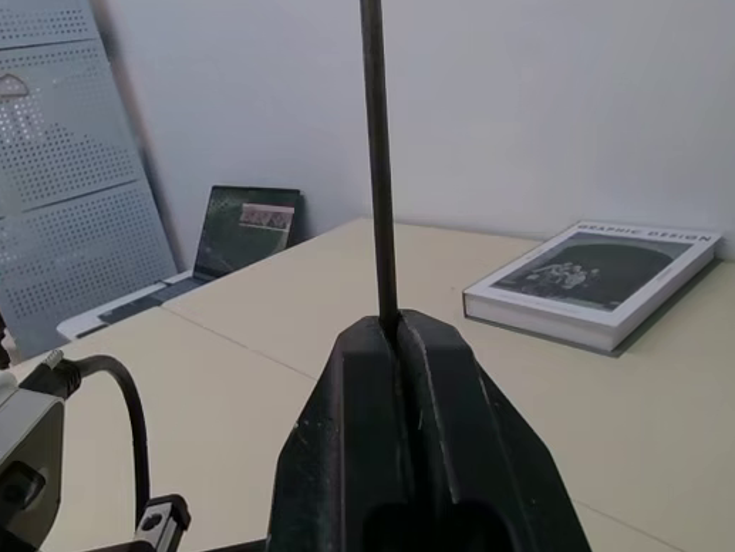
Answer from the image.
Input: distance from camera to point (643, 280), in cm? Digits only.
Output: 50.9
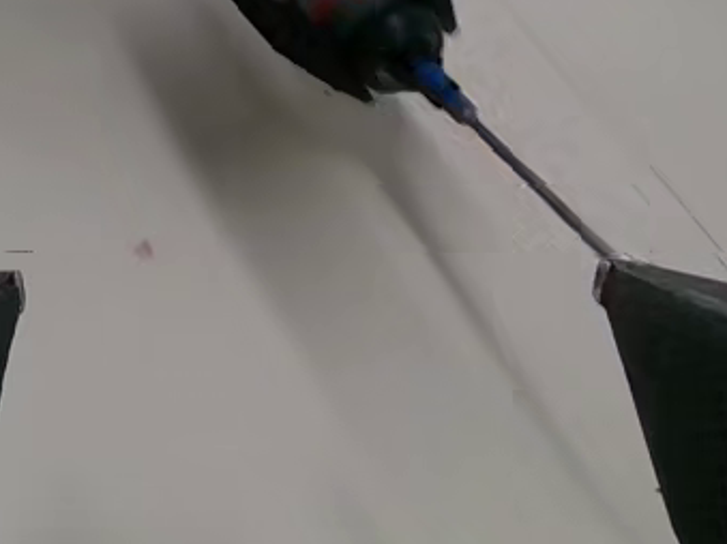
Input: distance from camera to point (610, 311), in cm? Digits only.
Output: 10.6
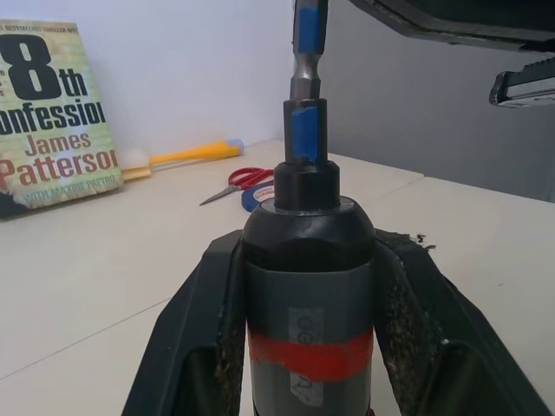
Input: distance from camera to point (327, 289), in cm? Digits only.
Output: 7.6
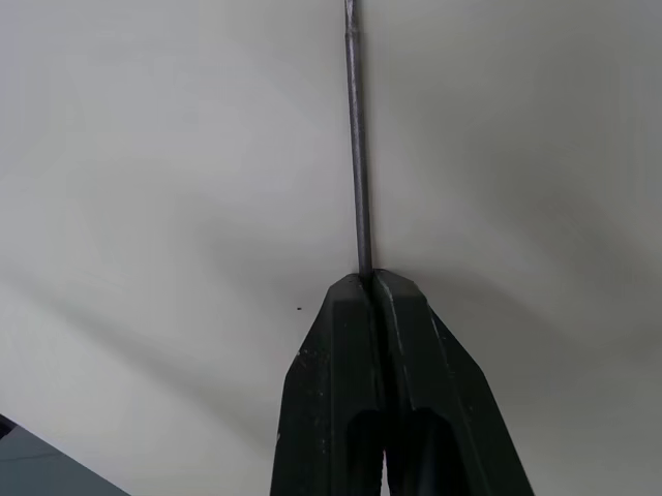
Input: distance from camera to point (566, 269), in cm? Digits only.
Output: 8.9
